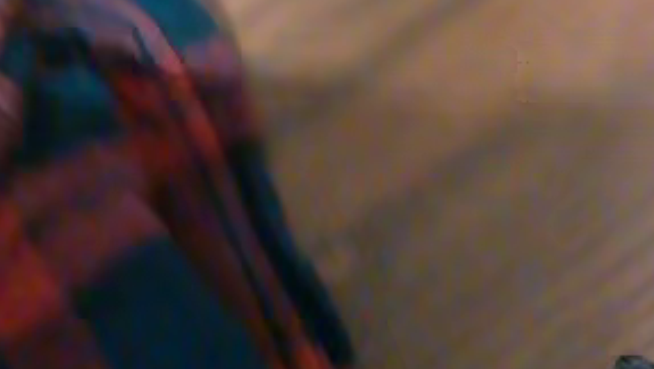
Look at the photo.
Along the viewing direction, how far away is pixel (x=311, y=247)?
15.1 cm
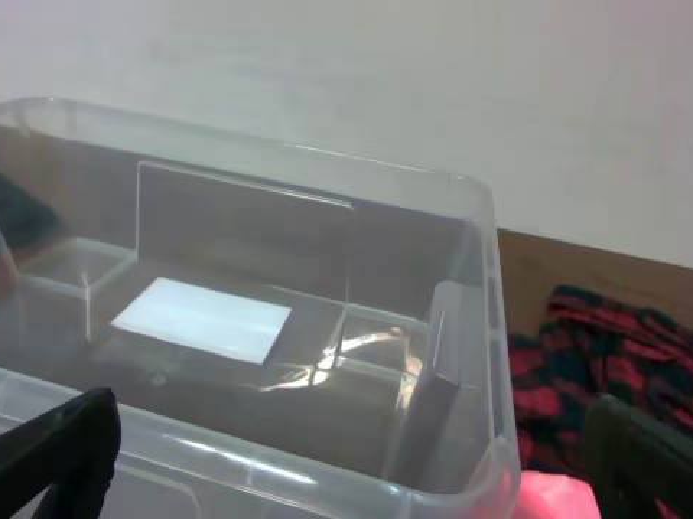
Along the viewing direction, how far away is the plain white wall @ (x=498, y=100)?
53.2 cm
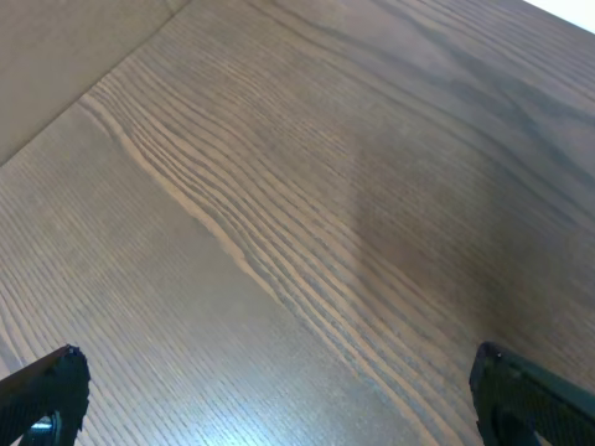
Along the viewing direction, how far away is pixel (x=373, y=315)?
29.8 cm
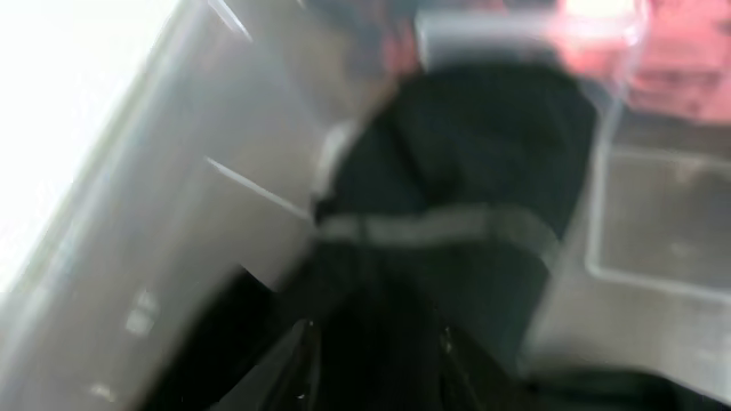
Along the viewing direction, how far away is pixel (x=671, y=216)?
19.6 cm
